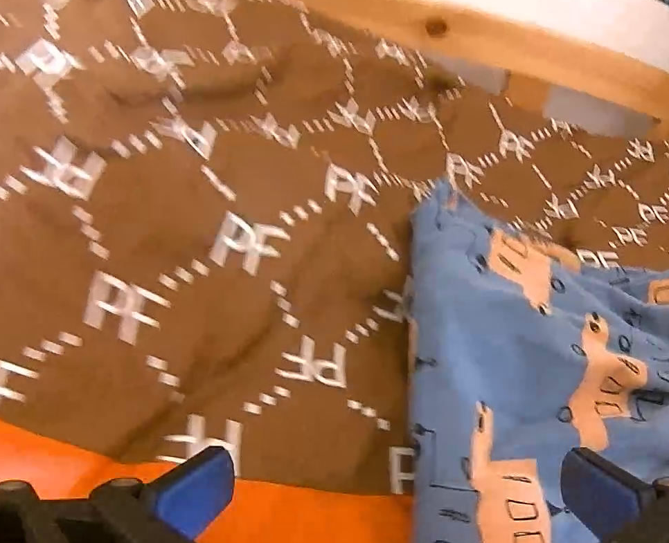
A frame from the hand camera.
Give the depth of the spot at (221, 476) relative to the camera. No need to be exact. Use a full sentence.

The estimated depth of the spot at (221, 476) from the camera is 13 centimeters.

Give the depth of the spot at (240, 169) relative to the camera. No need to be exact. Use a full sentence.

The estimated depth of the spot at (240, 169) from the camera is 27 centimeters.

Give the depth of the spot at (584, 487) relative to the camera. No need to be exact. Use a full sentence.

The estimated depth of the spot at (584, 487) from the camera is 11 centimeters.

Give the depth of the spot at (481, 456) relative to the camera. No need to be exact. Use a full sentence.

The estimated depth of the spot at (481, 456) from the camera is 21 centimeters.

Give the depth of the spot at (293, 389) relative to the camera. No need to be exact. Use a full sentence.

The estimated depth of the spot at (293, 389) from the camera is 24 centimeters.

